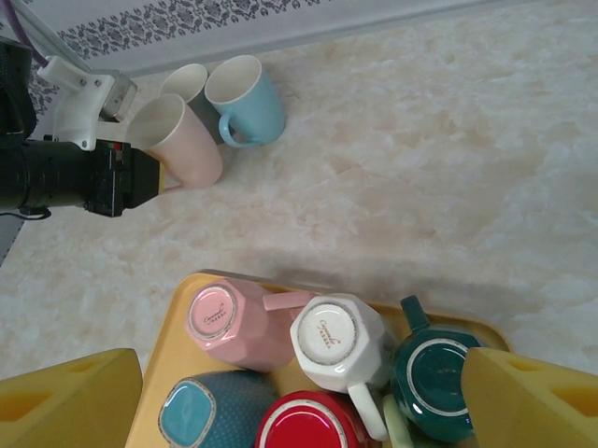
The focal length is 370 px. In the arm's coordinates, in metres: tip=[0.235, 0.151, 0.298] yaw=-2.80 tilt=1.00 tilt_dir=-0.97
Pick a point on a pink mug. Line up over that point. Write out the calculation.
Pink mug: at (182, 144)
Going straight down, the gripper lands at: (401, 405)
Offset right in the image ≈ -0.198 m
Offset up in the image ≈ 0.266 m
Image right, in the arm's axes = (cos(yaw), sin(yaw)) = (cos(-2.80), sin(-2.80)) = (-0.942, -0.335)
Image up, in the arm's axes = (-sin(yaw), cos(yaw)) = (0.335, -0.942)
Move = offset right × image right + offset up × image up = -0.198 × (-0.942, -0.335) + 0.266 × (0.335, -0.942) = (0.276, -0.184) m
New position = tip + move = (0.235, 0.151) + (0.276, -0.184) = (0.511, -0.033) m
Distance to move = √(0.276² + (-0.184)²) = 0.332 m
Lined up to begin with (within 0.02 m)? 0.332 ≥ 0.02, so no
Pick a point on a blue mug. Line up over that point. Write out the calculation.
Blue mug: at (248, 98)
Going straight down, the gripper lands at: (401, 405)
Offset right in the image ≈ -0.139 m
Offset up in the image ≈ 0.344 m
Image right, in the arm's axes = (cos(yaw), sin(yaw)) = (cos(-2.80), sin(-2.80)) = (-0.942, -0.335)
Image up, in the arm's axes = (-sin(yaw), cos(yaw)) = (0.335, -0.942)
Move = offset right × image right + offset up × image up = -0.139 × (-0.942, -0.335) + 0.344 × (0.335, -0.942) = (0.246, -0.277) m
New position = tip + move = (0.235, 0.151) + (0.246, -0.277) = (0.481, -0.126) m
Distance to move = √(0.246² + (-0.277)²) = 0.370 m
Lined up to begin with (within 0.02 m)? 0.370 ≥ 0.02, so no
